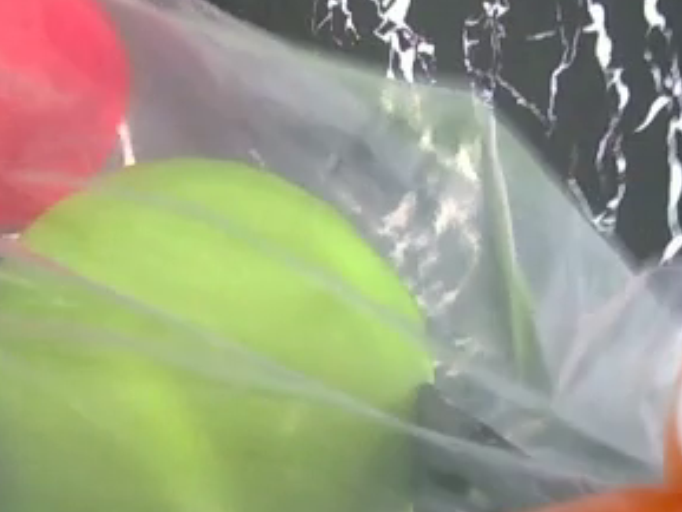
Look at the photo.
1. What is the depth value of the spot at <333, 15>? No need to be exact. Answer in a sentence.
The distance between the lens and the spot at <333, 15> is 37 centimeters.
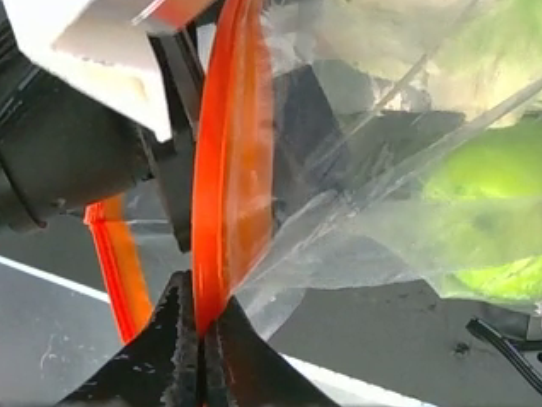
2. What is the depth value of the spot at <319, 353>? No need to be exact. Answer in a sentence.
The distance between the lens and the spot at <319, 353> is 43 centimeters.
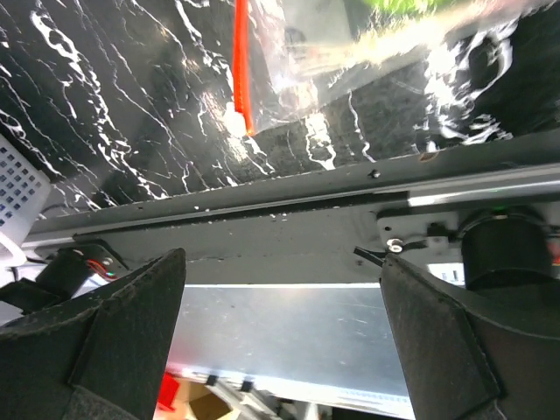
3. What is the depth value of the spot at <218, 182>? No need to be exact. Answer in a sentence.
The distance between the lens and the spot at <218, 182> is 36 centimeters.
